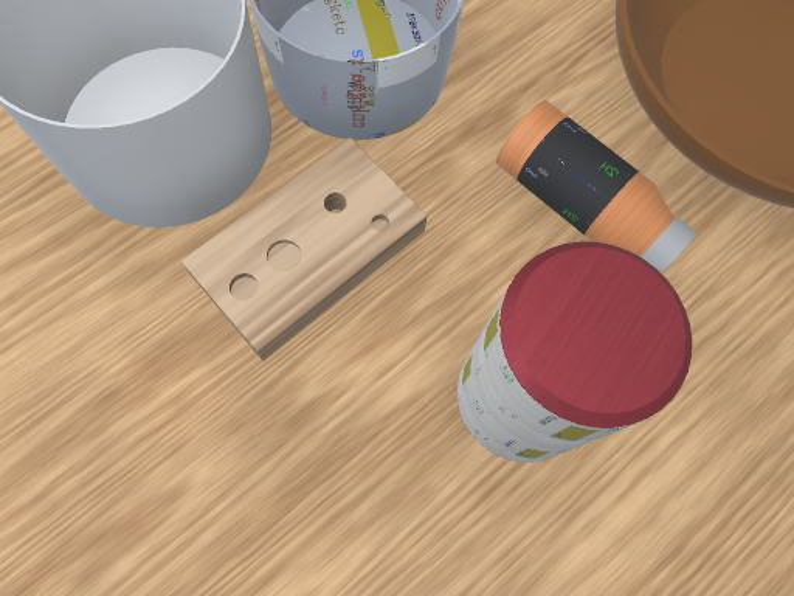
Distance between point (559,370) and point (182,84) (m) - 0.286 meters
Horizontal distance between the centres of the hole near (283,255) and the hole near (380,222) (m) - 0.052 meters
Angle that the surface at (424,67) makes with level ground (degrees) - 88 degrees
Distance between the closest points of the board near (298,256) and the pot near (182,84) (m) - 0.019 meters
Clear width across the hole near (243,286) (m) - 0.014 meters
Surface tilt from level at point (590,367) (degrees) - 0 degrees
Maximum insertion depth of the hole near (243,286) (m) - 0.005 meters
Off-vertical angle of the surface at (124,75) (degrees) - 90 degrees
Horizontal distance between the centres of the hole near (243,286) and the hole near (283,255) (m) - 0.025 meters
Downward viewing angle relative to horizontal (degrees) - 71 degrees
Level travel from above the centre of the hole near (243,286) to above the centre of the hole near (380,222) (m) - 0.076 meters
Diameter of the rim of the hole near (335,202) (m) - 0.012 meters
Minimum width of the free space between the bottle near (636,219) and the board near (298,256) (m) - 0.051 meters
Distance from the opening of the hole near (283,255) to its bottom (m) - 0.004 meters
